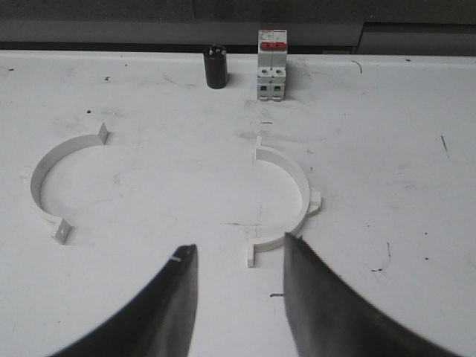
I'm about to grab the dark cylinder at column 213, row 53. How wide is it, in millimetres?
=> about 28 mm
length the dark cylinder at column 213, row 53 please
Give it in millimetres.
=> about 57 mm
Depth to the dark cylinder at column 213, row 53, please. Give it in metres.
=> about 0.463 m
